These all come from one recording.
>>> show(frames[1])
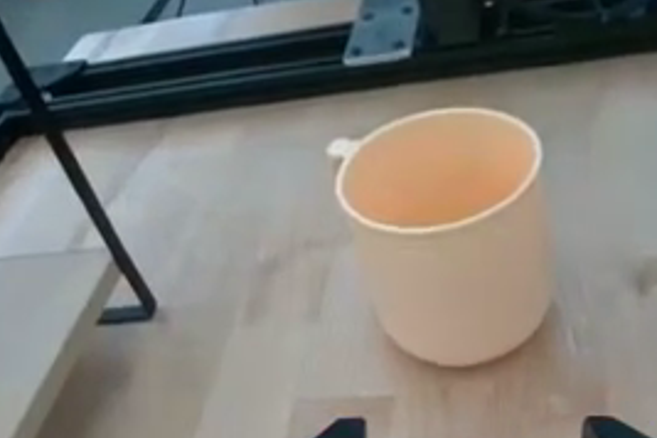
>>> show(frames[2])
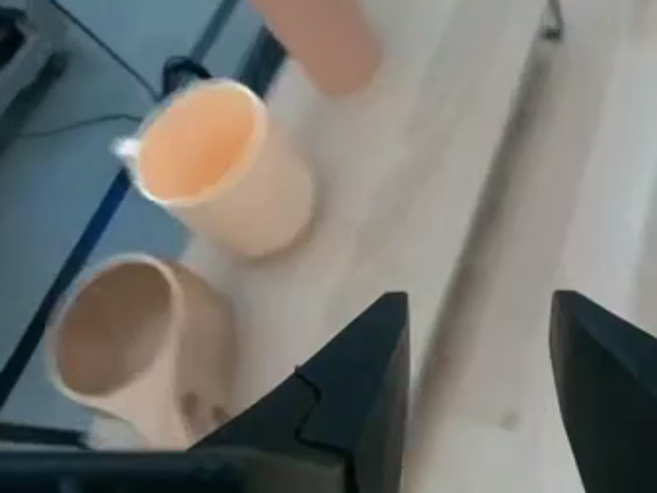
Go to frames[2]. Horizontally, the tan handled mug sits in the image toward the left.
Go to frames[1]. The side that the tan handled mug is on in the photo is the right.
